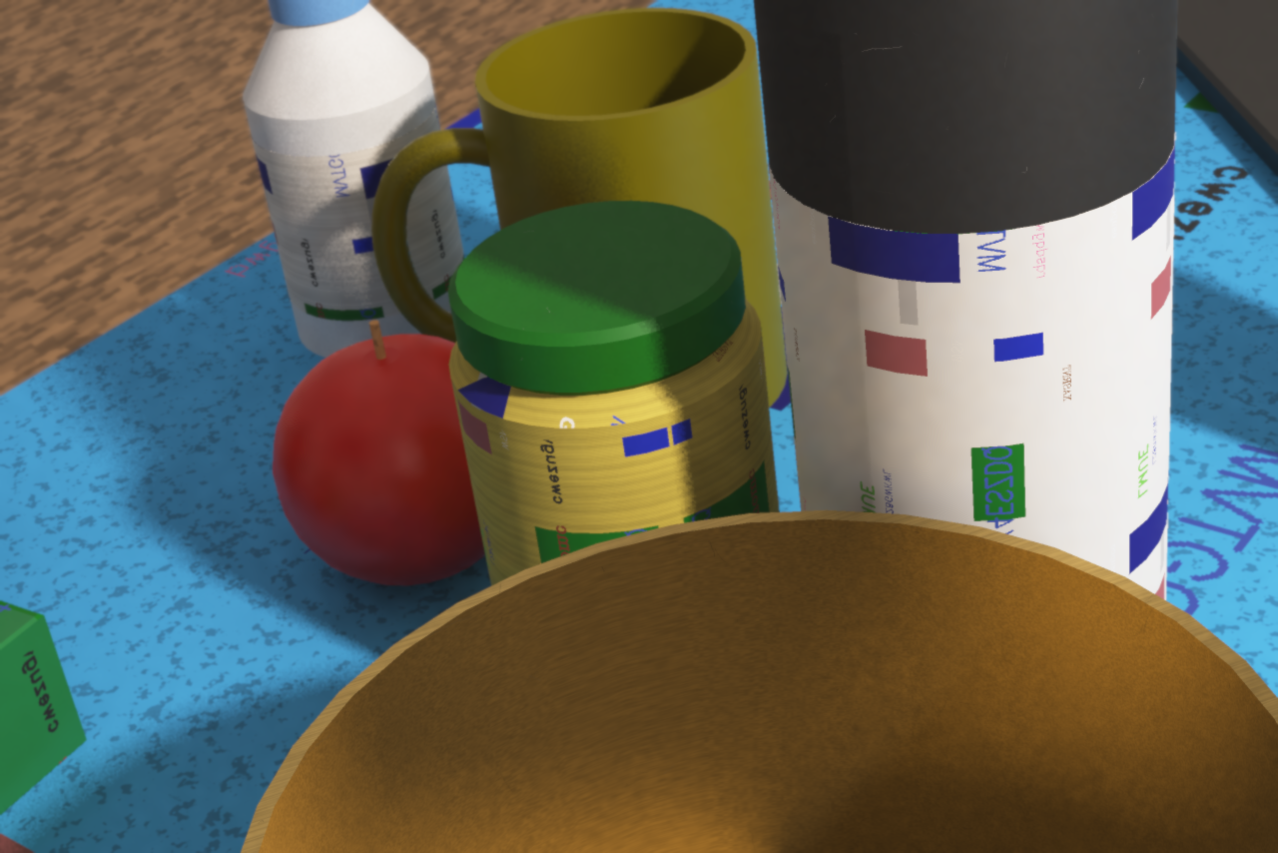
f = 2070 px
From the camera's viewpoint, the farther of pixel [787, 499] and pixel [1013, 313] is pixel [787, 499].
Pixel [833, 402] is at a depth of 39.6 centimetres.
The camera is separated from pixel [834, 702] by 41.0 centimetres.
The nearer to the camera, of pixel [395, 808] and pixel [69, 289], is pixel [395, 808].
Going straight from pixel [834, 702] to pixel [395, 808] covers 9.1 centimetres.
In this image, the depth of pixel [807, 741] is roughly 41.6 centimetres.
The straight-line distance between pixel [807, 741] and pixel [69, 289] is 197.4 centimetres.
